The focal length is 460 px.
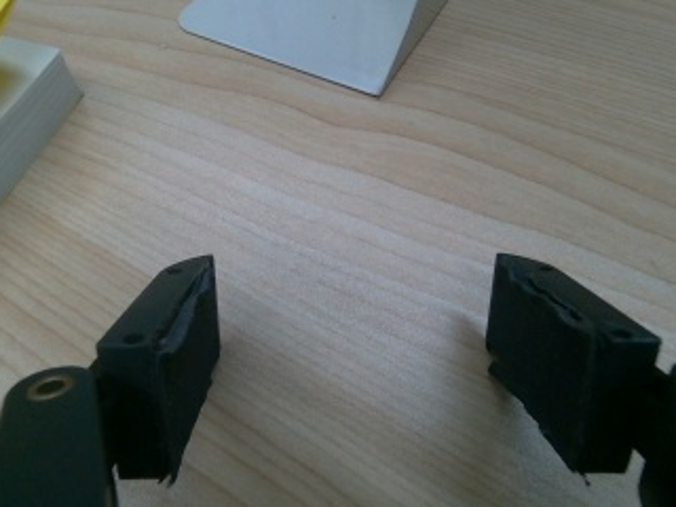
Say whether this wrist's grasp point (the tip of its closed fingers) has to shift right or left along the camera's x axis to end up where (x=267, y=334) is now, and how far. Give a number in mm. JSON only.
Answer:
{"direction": "left", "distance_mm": 20}

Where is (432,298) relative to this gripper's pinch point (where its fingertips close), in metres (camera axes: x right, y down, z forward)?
(0.020, 0.003, 0.002)

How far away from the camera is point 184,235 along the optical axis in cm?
12.0

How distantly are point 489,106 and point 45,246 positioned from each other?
138 mm

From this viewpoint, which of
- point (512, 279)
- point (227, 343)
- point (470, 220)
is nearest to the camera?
point (512, 279)

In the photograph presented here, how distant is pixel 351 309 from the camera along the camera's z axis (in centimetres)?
11.2

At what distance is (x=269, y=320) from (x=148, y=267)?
0.114 feet

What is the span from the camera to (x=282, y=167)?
5.26 inches

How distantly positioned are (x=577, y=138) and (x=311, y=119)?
8.3 centimetres

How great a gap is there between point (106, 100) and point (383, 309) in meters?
0.11

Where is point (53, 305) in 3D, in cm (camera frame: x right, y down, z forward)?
(-7.0, 1.3, 10.8)

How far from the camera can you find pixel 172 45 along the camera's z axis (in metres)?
0.16

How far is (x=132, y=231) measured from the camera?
0.12m

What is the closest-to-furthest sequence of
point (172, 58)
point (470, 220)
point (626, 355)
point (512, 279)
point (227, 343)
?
point (626, 355), point (512, 279), point (227, 343), point (470, 220), point (172, 58)

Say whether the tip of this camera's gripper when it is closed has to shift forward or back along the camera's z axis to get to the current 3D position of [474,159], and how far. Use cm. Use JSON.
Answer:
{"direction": "forward", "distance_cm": 2.6}

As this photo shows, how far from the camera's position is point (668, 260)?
0.406 ft

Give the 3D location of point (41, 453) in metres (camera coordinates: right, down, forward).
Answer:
(-0.033, 0.022, 0.048)

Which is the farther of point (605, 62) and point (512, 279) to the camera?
point (605, 62)

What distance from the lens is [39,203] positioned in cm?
12.3

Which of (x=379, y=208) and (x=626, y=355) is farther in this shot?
(x=379, y=208)

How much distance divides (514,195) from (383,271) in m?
0.05

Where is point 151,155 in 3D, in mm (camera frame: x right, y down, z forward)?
(-56, -29, 134)

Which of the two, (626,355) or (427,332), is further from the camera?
(427,332)

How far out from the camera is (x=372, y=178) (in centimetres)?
13.3

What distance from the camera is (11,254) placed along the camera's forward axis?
4.53 inches

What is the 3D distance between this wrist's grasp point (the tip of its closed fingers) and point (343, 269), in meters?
0.007

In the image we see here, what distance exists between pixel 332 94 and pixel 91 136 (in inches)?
3.03
